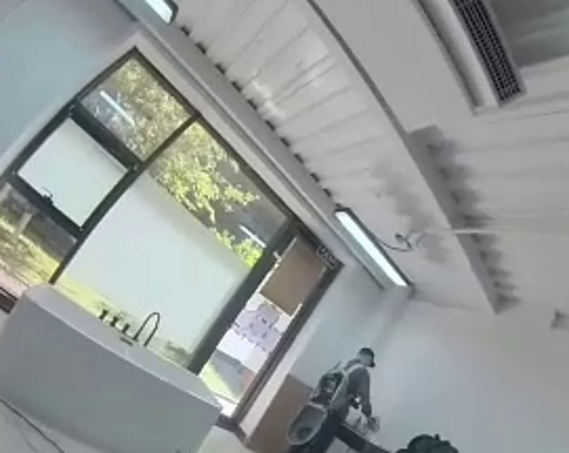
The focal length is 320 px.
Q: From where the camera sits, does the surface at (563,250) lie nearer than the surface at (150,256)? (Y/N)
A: Y
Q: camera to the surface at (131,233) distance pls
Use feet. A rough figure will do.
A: approximately 17 feet
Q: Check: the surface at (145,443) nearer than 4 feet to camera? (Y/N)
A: N
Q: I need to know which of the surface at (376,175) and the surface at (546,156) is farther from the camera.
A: the surface at (376,175)
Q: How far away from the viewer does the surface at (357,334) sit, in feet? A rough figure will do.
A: approximately 21 feet
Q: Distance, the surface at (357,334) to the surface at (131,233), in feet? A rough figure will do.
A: approximately 15 feet
